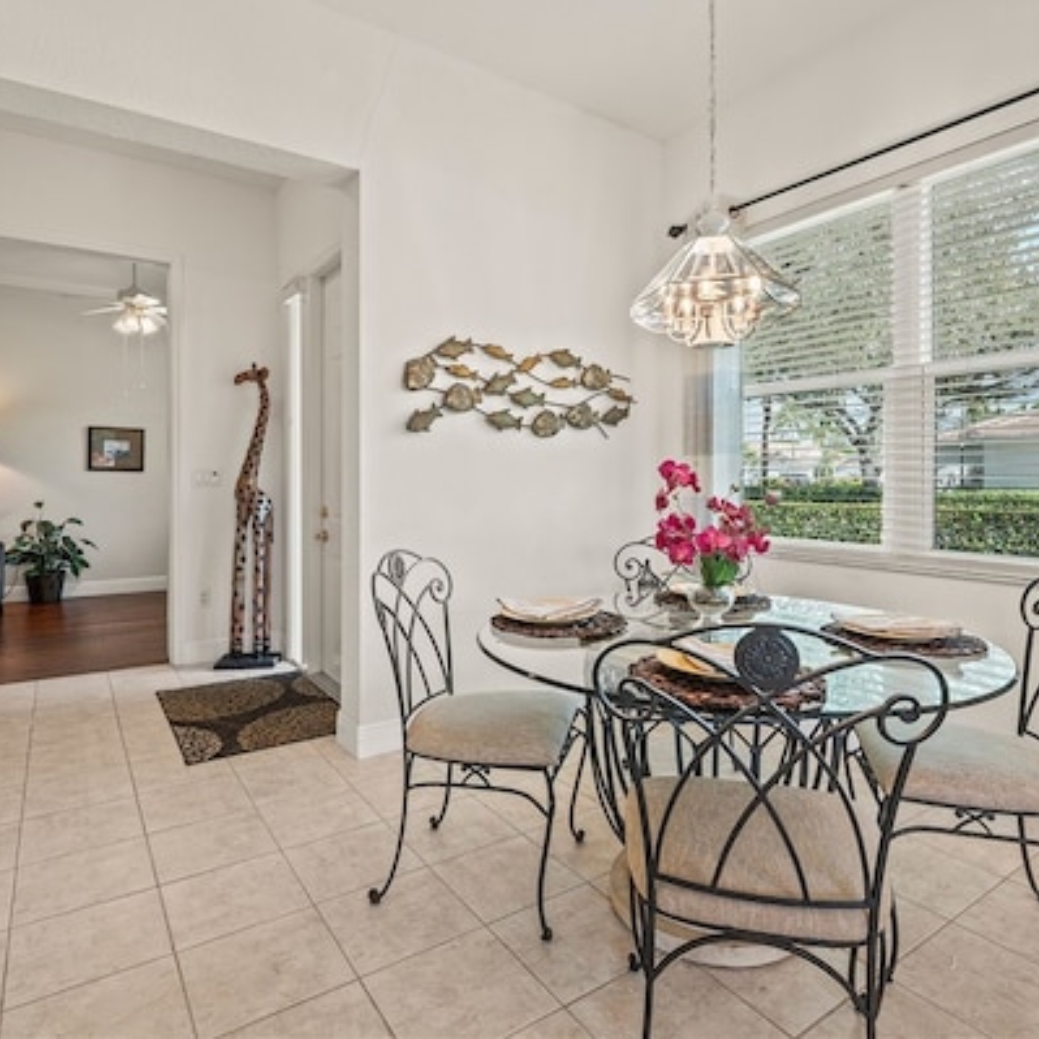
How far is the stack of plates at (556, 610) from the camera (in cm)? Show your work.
Edges: (496, 612), (601, 610)
True size: about 31.3 cm
Apparent size = sqrt((601 - 496)^2 + (612 - 610)^2) = 105 px
Focal length: about 710 px
Distance from the camera = focal length * true size / apparent size = 710 * 31.3 / 105 = 211.6 cm
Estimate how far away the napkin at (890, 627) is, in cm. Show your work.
Edges: (833, 621), (960, 634)
True size: about 34.0 cm
Apparent size = sqrt((960 - 833)^2 + (634 - 621)^2) = 128 px
Distance from the camera = focal length * true size / apparent size = 710 * 34.0 / 128 = 188.6 cm
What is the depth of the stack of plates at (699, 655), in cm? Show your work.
Edges: (656, 651), (732, 664)
True size: about 17.7 cm
Apparent size = sqrt((732 - 656)^2 + (664 - 651)^2) = 77 px
Distance from the camera = focal length * true size / apparent size = 710 * 17.7 / 77 = 163.2 cm
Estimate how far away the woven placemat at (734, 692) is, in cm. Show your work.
Edges: (629, 673), (822, 703)
True size: about 39.7 cm
Apparent size = sqrt((822 - 629)^2 + (703 - 673)^2) = 195 px
Distance from the camera = focal length * true size / apparent size = 710 * 39.7 / 195 = 144.5 cm
